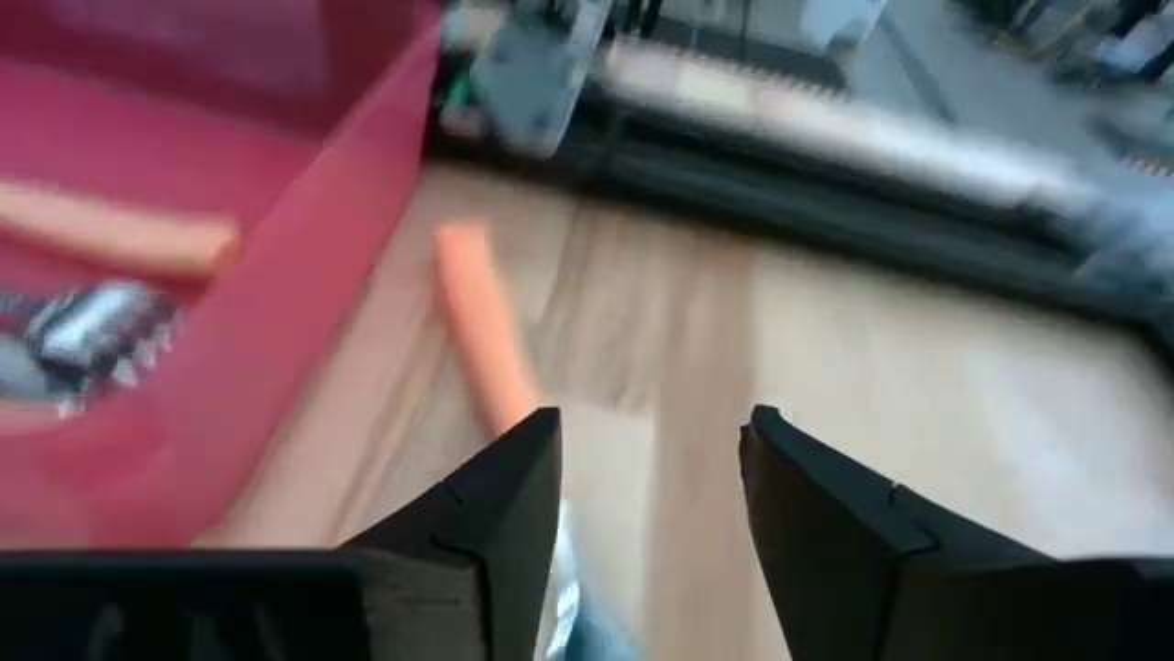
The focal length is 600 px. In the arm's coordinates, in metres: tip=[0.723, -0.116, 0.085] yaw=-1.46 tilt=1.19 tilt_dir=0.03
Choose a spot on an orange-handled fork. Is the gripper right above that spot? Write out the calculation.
Orange-handled fork: pixel (481, 344)
Spot straight below the gripper: (577, 588)
Error right in the image ≈ -0.035 m
Error up in the image ≈ 0.071 m
Image right, in the arm's axes = (cos(yaw), sin(yaw)) = (cos(-1.46), sin(-1.46)) = (0.111, -0.994)
Image up, in the arm's axes = (-sin(yaw), cos(yaw)) = (0.994, 0.111)
Move = error right × image right + error up × image up = -0.035 × (0.111, -0.994) + 0.071 × (0.994, 0.111) = (0.067, 0.043) m
New position = tip + move = (0.723, -0.116) + (0.067, 0.043) = (0.790, -0.073) m
Length of the move = √(0.067² + 0.043²) = 0.080 m
Lined up (within 0.02 m)? 0.080 ≥ 0.02, so no
